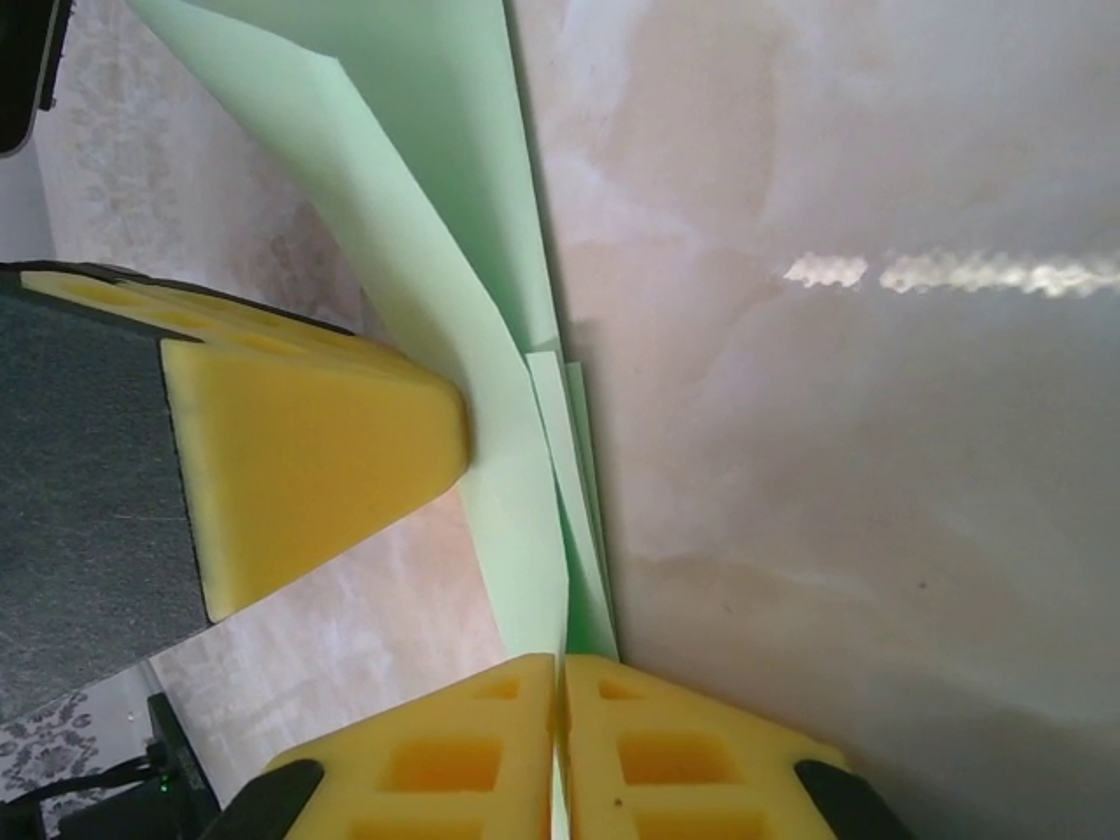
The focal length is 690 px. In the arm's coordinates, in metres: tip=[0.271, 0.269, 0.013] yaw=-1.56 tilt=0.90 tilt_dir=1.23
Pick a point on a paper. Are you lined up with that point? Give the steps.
Paper: at (527, 527)
Spot straight below the gripper: (581, 679)
Offset right in the picture ~ -0.008 m
Offset up in the picture ~ 0.021 m
Picture right, in the arm's axes = (cos(yaw), sin(yaw)) = (cos(-1.56), sin(-1.56)) = (0.011, -1.000)
Picture up, in the arm's axes = (-sin(yaw), cos(yaw)) = (1.000, 0.011)
Move = offset right * picture right + offset up * picture up = -0.008 * (0.011, -1.000) + 0.021 * (1.000, 0.011) = (0.021, 0.008) m
Target = tip + move = (0.271, 0.269) + (0.021, 0.008) = (0.292, 0.277) m
Distance to move = sqrt(0.021**2 + 0.008**2) = 0.022 m
Lined up (within 0.02 m)? 0.022 >= 0.02, so no
